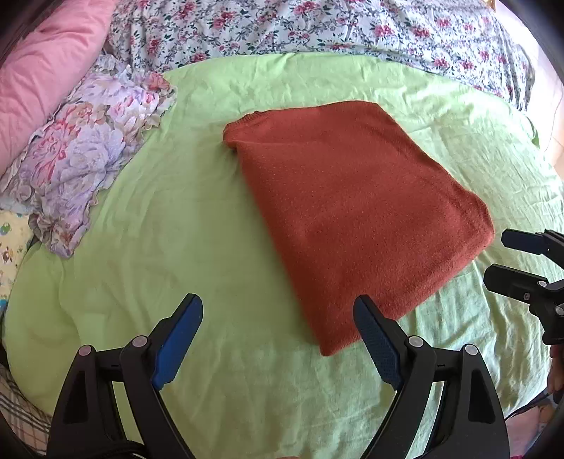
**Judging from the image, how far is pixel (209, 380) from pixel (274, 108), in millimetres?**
449 mm.

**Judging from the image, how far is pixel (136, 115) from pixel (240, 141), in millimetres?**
333 mm.

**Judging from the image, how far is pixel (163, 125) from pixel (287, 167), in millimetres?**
365 mm.

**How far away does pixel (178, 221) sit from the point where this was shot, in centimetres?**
26.6 cm.

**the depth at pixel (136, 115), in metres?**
0.372 m.

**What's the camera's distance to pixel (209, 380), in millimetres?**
170 mm.

